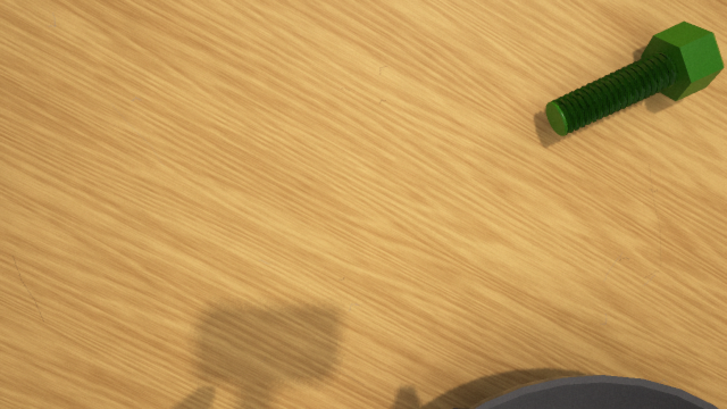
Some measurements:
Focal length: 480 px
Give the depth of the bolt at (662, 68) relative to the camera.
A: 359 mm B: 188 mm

B

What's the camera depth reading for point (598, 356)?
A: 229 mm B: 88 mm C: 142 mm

A

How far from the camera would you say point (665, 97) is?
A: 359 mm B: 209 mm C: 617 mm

B

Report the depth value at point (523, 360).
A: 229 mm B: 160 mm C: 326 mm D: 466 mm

A

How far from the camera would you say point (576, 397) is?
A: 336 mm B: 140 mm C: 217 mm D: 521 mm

C

